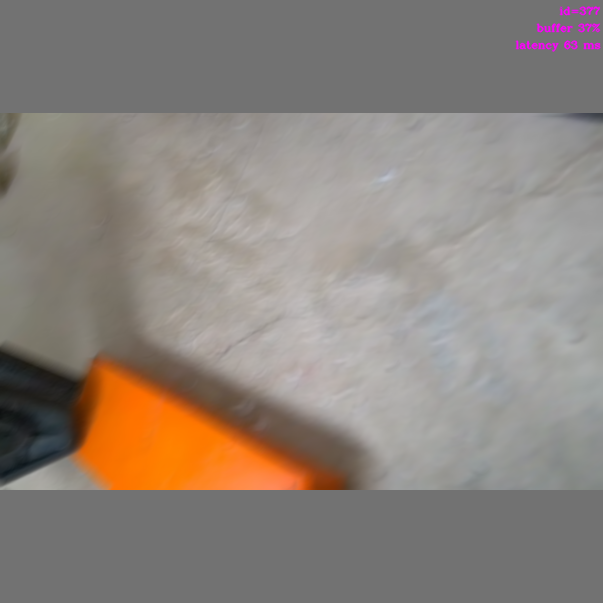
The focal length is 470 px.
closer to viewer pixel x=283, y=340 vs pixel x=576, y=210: pixel x=576, y=210
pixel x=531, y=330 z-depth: 9.1 cm
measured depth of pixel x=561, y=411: 8.5 cm
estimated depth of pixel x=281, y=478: 9.3 cm
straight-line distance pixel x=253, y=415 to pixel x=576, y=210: 8.0 cm
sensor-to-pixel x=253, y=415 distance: 12.0 cm
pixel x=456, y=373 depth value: 9.6 cm
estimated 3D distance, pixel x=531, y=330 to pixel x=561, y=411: 1.4 cm
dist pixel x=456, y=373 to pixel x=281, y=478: 3.9 cm
